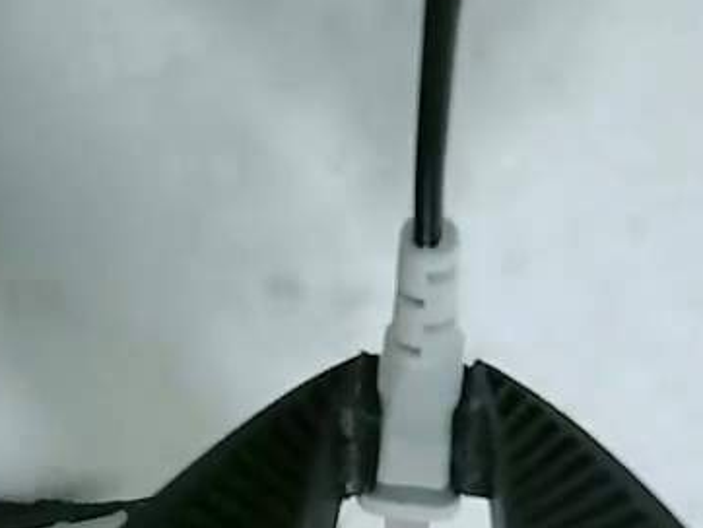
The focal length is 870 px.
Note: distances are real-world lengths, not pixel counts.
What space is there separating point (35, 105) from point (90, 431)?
0.073 meters

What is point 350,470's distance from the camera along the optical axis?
120 mm

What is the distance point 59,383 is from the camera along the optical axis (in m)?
0.186

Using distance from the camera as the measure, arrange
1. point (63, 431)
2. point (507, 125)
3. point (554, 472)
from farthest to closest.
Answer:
point (63, 431)
point (507, 125)
point (554, 472)

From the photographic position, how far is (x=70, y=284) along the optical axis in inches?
6.75

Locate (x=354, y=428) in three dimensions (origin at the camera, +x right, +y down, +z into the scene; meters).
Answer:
(0.000, 0.022, 0.119)

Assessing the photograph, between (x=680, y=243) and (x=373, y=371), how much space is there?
5.7 centimetres

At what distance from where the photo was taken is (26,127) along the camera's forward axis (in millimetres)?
155

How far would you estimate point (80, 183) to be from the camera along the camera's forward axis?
15.9 cm

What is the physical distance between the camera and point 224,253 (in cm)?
16.1

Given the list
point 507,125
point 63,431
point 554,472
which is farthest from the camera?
point 63,431

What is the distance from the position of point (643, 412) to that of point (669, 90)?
6.5 cm

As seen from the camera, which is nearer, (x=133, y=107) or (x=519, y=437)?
(x=519, y=437)

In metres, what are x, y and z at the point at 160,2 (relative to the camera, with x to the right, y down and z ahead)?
(-0.028, -0.039, 0.137)

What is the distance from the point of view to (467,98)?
13.5 centimetres

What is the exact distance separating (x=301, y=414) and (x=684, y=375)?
0.255ft

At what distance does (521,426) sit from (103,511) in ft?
0.399

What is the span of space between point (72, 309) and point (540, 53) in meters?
0.101

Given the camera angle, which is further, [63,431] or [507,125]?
[63,431]

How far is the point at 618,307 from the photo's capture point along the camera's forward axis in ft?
0.494

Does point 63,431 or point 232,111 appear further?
point 63,431

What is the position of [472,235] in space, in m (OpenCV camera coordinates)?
(0.021, -0.005, 0.148)

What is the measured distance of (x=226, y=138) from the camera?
148mm
